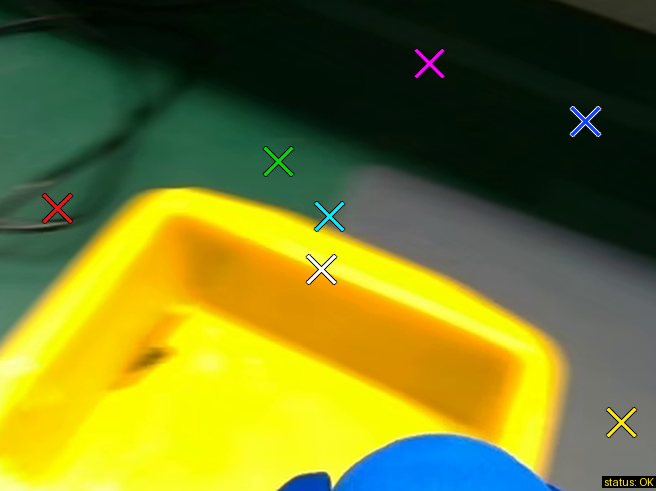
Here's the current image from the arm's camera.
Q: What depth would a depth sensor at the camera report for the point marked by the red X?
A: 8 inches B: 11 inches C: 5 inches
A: A: 8 inches
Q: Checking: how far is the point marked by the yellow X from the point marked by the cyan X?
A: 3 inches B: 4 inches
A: B: 4 inches
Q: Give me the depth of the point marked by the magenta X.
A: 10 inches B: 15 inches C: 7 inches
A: A: 10 inches
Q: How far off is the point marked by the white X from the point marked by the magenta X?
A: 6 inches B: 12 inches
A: A: 6 inches
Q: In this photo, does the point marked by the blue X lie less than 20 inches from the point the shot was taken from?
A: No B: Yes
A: B: Yes
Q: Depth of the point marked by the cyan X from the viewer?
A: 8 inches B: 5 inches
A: A: 8 inches
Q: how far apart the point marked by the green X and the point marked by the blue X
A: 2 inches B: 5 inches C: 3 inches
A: B: 5 inches
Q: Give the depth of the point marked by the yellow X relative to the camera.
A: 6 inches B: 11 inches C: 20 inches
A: A: 6 inches
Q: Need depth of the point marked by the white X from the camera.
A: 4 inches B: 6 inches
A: B: 6 inches
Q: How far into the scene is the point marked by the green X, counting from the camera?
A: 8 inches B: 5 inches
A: A: 8 inches
